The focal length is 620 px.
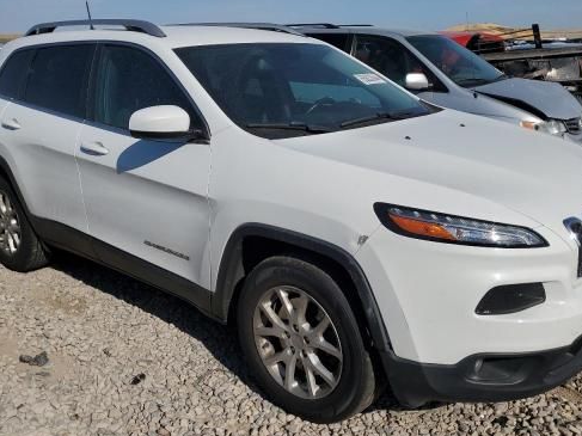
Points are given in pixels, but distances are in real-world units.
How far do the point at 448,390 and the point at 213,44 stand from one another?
226 cm

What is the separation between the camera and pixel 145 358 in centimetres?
351

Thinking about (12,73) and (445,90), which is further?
(445,90)

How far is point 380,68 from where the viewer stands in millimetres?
6890

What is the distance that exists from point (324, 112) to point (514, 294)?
4.92 feet

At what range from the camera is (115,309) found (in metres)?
4.13

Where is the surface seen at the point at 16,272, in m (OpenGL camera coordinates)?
(-2.12, -0.42, -4.75)

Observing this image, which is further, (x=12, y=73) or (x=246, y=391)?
(x=12, y=73)

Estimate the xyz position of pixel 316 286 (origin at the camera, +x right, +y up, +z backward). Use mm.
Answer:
(106, -288, -2609)

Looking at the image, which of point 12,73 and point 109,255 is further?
point 12,73

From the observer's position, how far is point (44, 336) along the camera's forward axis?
380 centimetres

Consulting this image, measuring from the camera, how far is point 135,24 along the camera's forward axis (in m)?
3.67

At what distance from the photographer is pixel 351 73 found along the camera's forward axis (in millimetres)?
3956

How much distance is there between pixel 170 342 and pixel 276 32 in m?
2.16

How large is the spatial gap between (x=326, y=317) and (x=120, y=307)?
202cm

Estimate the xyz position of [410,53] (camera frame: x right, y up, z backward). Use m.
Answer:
(1.29, 1.78, -6.69)

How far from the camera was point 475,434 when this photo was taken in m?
2.83

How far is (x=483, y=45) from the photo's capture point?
1010cm

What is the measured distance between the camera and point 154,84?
339 cm

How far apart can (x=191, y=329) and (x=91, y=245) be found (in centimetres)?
81

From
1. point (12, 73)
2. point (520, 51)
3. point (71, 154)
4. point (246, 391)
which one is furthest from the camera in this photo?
point (520, 51)

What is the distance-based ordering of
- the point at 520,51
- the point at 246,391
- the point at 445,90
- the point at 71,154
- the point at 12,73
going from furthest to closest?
1. the point at 520,51
2. the point at 445,90
3. the point at 12,73
4. the point at 71,154
5. the point at 246,391

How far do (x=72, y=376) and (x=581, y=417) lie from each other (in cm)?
259
